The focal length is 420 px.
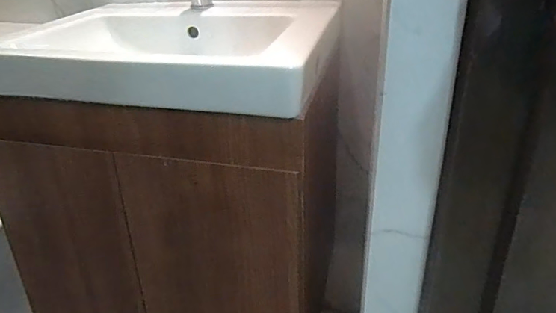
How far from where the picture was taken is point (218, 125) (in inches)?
22.02

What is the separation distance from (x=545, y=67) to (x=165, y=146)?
0.444 metres

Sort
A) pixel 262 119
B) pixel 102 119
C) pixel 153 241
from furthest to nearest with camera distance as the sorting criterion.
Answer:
pixel 153 241 → pixel 102 119 → pixel 262 119

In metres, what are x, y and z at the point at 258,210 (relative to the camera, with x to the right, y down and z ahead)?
(-0.029, 0.071, 0.588)

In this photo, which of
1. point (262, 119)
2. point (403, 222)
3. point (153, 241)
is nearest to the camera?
point (403, 222)

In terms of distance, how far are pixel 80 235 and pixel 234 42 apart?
444 millimetres

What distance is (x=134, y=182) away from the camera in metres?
0.616

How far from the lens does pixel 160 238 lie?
2.162 feet

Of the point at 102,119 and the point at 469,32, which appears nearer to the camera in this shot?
the point at 469,32

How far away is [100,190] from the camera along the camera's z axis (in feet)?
2.110

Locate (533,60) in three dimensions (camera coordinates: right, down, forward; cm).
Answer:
(17.0, -6.5, 29.4)

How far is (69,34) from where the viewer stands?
0.751 metres

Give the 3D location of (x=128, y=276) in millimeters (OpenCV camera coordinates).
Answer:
(-253, 198, 714)

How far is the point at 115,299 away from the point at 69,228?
0.150 meters

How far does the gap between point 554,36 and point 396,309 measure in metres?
0.291

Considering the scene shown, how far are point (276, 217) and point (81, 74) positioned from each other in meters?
0.337

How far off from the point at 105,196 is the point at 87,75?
192 mm

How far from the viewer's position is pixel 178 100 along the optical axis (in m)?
0.553

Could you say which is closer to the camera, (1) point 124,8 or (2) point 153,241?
(2) point 153,241

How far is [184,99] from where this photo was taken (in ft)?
1.804

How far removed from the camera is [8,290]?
1.047m

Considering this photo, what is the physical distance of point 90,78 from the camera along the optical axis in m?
0.570

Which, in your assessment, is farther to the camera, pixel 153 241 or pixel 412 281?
pixel 153 241
